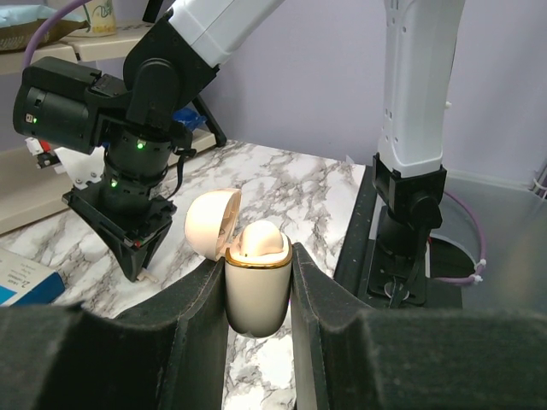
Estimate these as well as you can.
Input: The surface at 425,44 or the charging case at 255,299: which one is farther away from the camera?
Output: the surface at 425,44
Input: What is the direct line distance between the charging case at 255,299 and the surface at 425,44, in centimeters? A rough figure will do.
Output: 30 cm
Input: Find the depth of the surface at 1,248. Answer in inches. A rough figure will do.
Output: 16 in
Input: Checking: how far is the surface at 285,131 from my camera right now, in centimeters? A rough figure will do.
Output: 77 cm
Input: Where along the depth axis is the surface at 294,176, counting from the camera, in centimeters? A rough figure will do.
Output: 65 cm
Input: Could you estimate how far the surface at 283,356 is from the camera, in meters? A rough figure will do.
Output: 0.35 m
